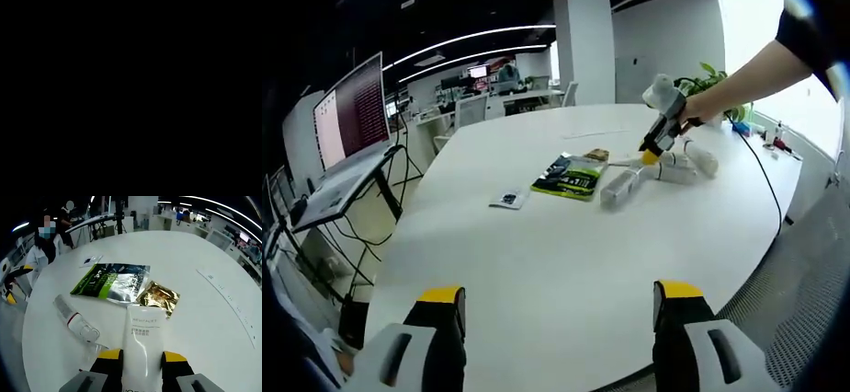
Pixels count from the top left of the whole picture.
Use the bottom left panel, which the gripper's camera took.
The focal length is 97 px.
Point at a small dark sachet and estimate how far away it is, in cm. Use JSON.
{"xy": [91, 261], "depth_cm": 25.3}
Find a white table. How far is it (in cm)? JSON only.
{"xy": [209, 344], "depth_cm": 12.7}
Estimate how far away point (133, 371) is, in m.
0.10
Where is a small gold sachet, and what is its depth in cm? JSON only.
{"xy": [158, 297], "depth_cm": 17.3}
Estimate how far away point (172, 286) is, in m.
0.19
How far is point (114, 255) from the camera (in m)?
0.27
